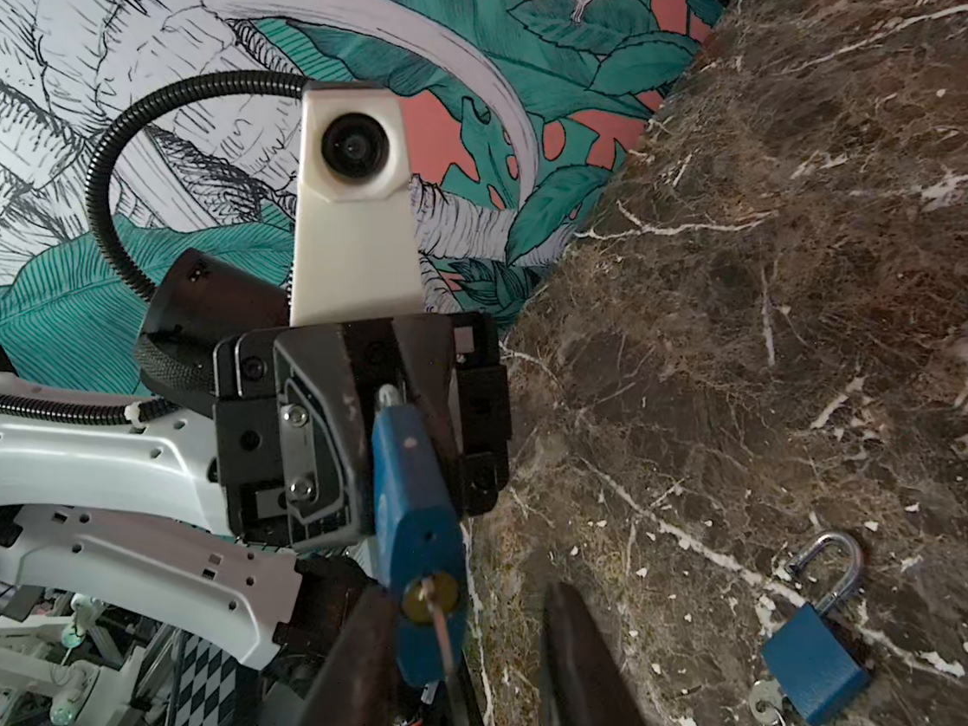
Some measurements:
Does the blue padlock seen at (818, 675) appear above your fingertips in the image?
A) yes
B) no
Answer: B
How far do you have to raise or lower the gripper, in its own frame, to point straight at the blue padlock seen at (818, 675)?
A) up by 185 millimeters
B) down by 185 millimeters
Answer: B
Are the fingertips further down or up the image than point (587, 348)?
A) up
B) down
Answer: B
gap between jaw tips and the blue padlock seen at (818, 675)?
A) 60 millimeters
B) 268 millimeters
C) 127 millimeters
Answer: B
